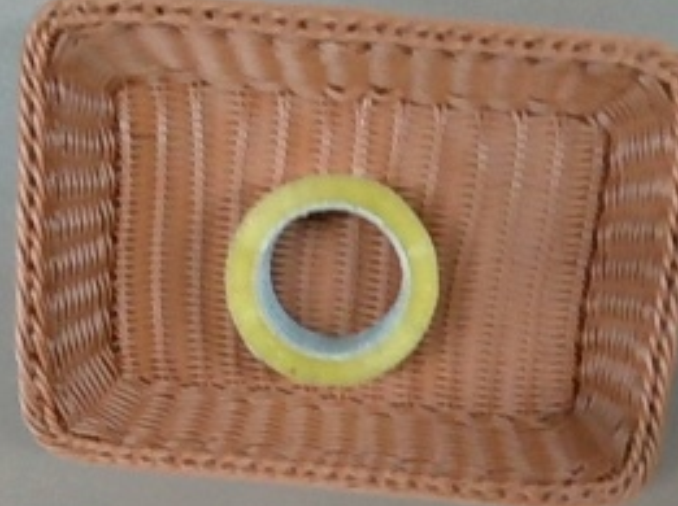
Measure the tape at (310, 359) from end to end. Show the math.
Physical span: about 11.2 cm
Opposite edges: (227, 280), (437, 280)
Span in pixels = 437 - 227 = 210 px
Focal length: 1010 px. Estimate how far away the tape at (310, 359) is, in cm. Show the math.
Distance from the camera = focal length * physical span / span in pixels = 1010 * 11.2 / 210 = 53.9 cm
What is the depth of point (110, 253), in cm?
57.9
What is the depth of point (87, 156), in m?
0.551
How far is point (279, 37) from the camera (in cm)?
50.5
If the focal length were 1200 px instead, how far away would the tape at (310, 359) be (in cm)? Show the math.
Distance from the camera = focal length * physical span / span in pixels = 1200 * 11.2 / 210 = 64.0 cm
